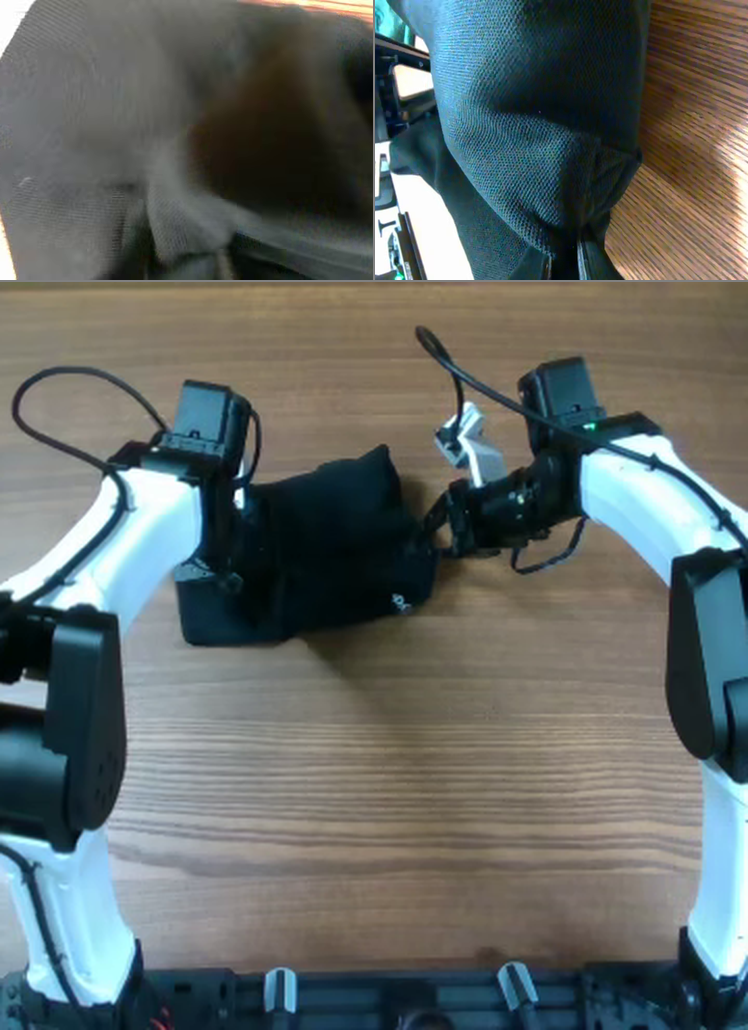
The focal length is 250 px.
[request] At what distance from the camera does the black knit fabric located at (533, 116) appear, in centimetres? Number only.
[reply] 9.0
[request] How far does the camera sit from the point at (422, 264), in centimetres? Number only.
[reply] 45.2
[request] Which one's further back, the point at (630, 140) or the point at (540, 26)?
[reply] point at (630, 140)
[request] Camera distance of the point at (509, 35), in centimetres? Number only.
[reply] 8.5
